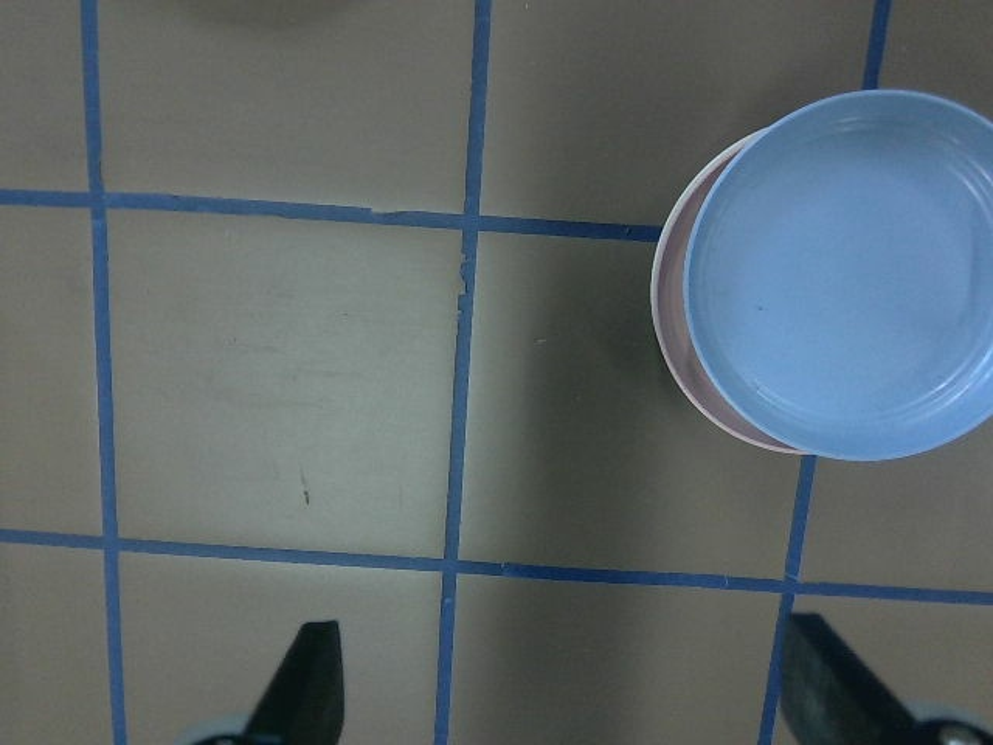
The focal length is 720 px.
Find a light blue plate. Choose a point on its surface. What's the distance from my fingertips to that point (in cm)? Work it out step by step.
Where the fingertips would meet: pixel (556, 632), depth: about 16.0 cm
Light blue plate: pixel (840, 280), depth: about 41.5 cm
Forward = object depth - fingertip depth = 41.5 - 16.0 = 25.5 cm
Right of the fingertips: about 18.3 cm
Down from the fingertips: about -11.1 cm
Straight-line distance = sqrt(forward^2 + right^2 + down^2) = sqrt(25.5^2 + 18.3^2 + (-11.1)^2) = 33.3 cm
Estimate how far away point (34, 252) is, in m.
0.47
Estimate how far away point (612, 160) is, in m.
0.46
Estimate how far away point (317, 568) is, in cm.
51.8
